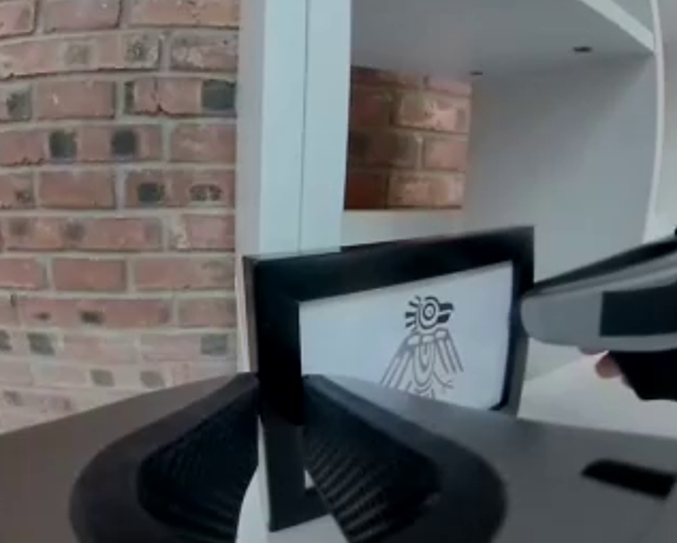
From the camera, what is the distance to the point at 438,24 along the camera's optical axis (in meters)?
0.19

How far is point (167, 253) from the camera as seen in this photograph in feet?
1.29

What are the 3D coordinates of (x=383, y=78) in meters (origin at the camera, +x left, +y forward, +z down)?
(-0.072, 0.411, -0.270)

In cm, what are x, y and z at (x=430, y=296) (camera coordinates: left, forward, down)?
(-3.9, 14.0, 1.1)

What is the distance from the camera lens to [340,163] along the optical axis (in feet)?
0.37

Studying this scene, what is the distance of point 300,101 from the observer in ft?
0.33

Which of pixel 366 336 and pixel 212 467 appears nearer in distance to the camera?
pixel 212 467

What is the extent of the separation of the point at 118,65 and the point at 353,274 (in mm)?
401

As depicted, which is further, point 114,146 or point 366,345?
point 114,146

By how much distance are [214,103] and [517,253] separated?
0.36 metres

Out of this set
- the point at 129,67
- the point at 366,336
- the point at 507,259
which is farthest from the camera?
the point at 129,67

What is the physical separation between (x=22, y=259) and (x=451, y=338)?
1.688 feet

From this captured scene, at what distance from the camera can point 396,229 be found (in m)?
0.40

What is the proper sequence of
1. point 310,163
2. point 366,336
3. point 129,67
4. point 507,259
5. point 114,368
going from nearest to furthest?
point 310,163 → point 366,336 → point 507,259 → point 129,67 → point 114,368

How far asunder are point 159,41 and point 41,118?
0.18 meters

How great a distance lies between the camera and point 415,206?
50.0 cm

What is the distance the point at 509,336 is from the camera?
0.567 feet

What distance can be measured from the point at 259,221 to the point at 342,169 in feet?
0.12

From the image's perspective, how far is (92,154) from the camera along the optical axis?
0.31 meters

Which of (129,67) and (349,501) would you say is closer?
(349,501)

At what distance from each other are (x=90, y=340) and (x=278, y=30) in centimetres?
50.1

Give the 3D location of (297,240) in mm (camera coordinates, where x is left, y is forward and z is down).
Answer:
(15, 118, -11)

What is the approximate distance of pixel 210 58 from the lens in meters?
0.32
